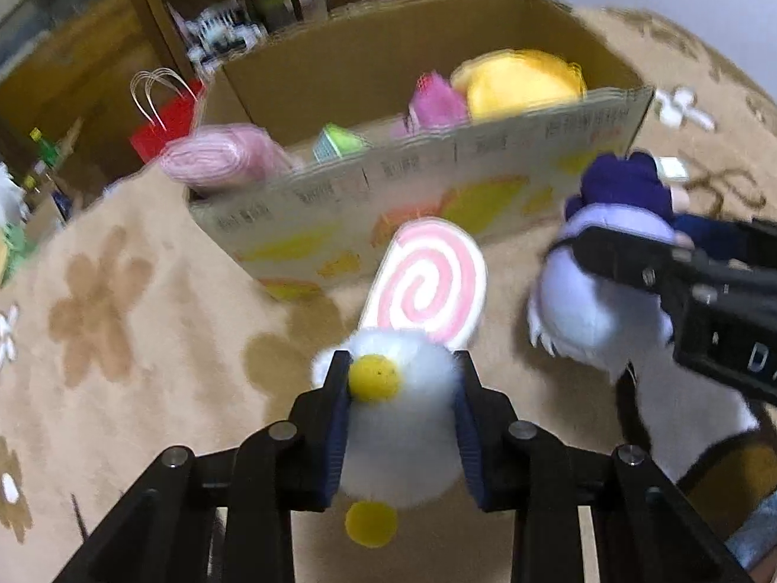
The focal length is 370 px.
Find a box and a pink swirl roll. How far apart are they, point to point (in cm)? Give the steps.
Box: at (310, 230), depth ≈ 17.5 cm
Pink swirl roll: at (431, 278), depth ≈ 17.6 cm
Offset across the image ≈ 6.4 cm
Depth offset = 17.6 - 17.5 = 0.1 cm
Distance = √(offset across the image² + depth offset²) = √(6.4² + 0.1²) = 6.4 cm
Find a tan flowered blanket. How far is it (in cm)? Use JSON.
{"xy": [132, 342], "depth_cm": 22.5}
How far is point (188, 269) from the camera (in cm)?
25.1
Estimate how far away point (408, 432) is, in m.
0.107
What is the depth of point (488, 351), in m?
0.206
